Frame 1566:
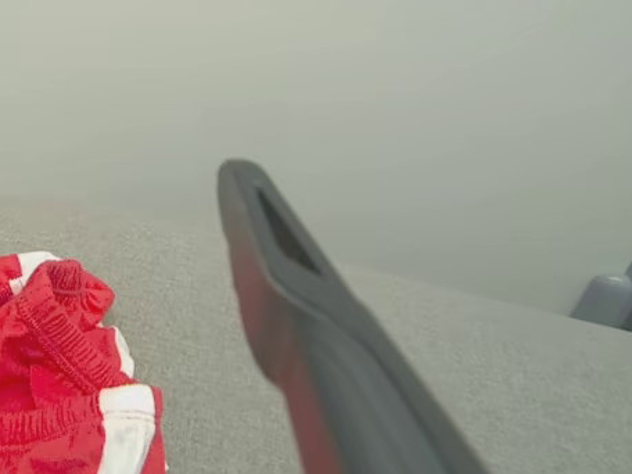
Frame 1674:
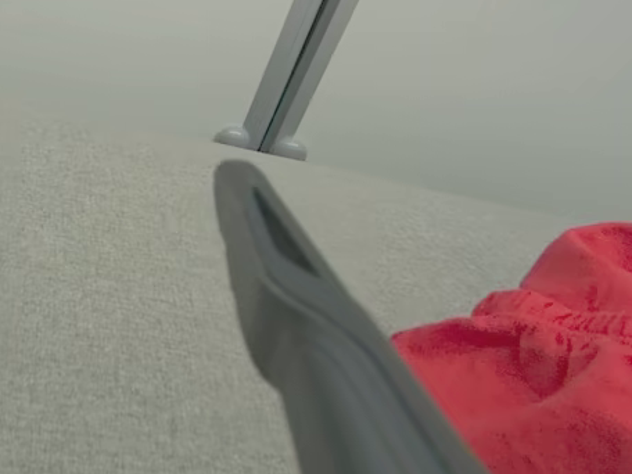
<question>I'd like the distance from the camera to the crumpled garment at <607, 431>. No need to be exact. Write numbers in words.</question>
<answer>Twenty-two centimetres</answer>
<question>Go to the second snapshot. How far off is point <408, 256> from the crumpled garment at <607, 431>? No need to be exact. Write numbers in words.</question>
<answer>Twenty-one centimetres</answer>
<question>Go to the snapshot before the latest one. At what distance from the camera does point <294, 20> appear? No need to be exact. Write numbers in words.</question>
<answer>Sixty-seven centimetres</answer>
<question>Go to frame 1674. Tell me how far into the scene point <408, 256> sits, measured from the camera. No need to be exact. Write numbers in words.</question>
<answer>Forty-two centimetres</answer>
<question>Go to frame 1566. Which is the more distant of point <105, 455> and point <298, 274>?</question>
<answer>Point <105, 455></answer>
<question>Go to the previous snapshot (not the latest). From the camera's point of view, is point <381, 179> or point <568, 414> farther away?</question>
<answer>Point <381, 179></answer>
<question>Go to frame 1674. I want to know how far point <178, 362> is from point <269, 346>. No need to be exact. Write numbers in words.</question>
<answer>Twenty centimetres</answer>
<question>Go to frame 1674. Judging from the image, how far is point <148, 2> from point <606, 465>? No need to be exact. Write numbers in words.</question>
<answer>Fifty-eight centimetres</answer>
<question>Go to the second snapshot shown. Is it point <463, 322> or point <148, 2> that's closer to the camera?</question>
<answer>Point <463, 322></answer>
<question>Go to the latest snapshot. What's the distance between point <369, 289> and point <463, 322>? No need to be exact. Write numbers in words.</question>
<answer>Ten centimetres</answer>
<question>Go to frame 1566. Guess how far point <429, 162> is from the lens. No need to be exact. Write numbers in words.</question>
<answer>Seventy-six centimetres</answer>
